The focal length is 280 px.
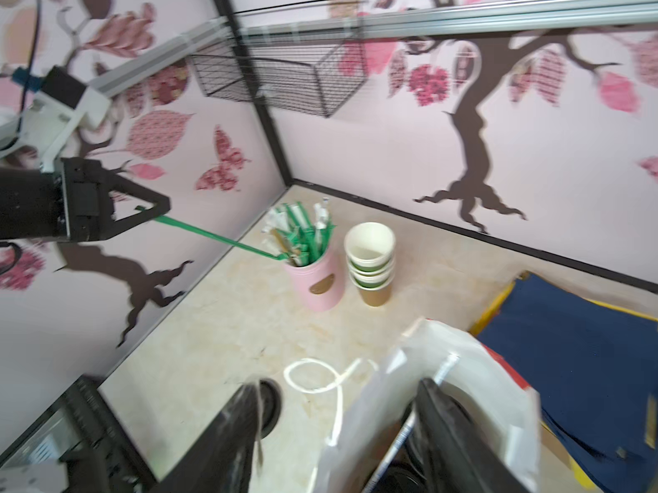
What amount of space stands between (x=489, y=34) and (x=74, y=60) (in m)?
0.718

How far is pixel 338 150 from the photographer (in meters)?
0.795

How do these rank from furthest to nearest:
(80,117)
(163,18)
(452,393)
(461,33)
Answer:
1. (163,18)
2. (461,33)
3. (452,393)
4. (80,117)

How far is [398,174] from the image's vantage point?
2.401 ft

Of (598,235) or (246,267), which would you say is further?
(246,267)

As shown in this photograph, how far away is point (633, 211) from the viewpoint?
1.602 ft

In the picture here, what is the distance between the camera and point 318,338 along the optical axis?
0.597 meters

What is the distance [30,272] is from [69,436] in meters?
0.314

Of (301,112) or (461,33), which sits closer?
(461,33)

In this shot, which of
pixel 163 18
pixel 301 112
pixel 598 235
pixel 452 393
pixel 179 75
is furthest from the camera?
pixel 301 112

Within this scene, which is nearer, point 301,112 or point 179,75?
point 179,75

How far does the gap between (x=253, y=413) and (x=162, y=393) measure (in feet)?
2.117

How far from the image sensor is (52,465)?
0.377 m

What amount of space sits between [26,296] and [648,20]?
1.052 m

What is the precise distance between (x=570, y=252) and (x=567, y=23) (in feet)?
1.413

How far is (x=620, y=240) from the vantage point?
1.728 ft

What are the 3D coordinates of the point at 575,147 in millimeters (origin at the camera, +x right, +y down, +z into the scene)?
(434, -163, 476)

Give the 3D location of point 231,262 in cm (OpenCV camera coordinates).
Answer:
(-27.1, 4.0, 79.1)

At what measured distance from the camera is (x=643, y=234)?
0.500 metres

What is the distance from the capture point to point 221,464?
71 millimetres

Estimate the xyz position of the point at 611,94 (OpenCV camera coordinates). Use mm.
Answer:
(427, -215, 404)

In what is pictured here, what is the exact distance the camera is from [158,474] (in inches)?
20.28

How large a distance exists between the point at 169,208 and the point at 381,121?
0.504 m
